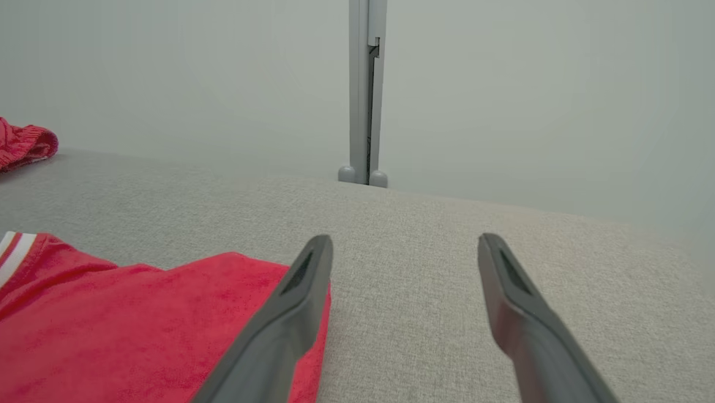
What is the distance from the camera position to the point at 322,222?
0.364m

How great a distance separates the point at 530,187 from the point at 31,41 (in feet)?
3.822

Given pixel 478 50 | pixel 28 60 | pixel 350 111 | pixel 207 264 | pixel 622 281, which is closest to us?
pixel 207 264

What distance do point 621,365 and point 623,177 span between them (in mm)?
601

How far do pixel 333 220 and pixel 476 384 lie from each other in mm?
207

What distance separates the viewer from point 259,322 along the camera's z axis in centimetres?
7.9

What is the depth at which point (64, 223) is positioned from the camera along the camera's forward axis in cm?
34.9

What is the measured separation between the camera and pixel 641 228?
39.8 centimetres

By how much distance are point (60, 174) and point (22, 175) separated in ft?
0.147

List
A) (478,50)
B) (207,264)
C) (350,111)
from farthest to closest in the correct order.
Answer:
(350,111) → (478,50) → (207,264)

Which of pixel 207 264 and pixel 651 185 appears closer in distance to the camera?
pixel 207 264

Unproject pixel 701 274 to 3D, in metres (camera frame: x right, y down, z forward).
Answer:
(0.345, 0.073, 0.318)

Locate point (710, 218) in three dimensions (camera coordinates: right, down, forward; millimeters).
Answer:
(735, 35, 662)

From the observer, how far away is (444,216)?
1.281 ft

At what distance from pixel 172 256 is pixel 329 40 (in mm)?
547

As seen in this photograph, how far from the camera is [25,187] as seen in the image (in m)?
0.426

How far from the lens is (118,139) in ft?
3.099

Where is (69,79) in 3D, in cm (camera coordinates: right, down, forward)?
(-66.8, -28.3, 90.0)

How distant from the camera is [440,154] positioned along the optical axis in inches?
29.61

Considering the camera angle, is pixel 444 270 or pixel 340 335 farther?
pixel 444 270

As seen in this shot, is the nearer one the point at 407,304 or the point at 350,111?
the point at 407,304

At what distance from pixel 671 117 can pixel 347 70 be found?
623 millimetres

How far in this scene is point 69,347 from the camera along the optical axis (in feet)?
0.646
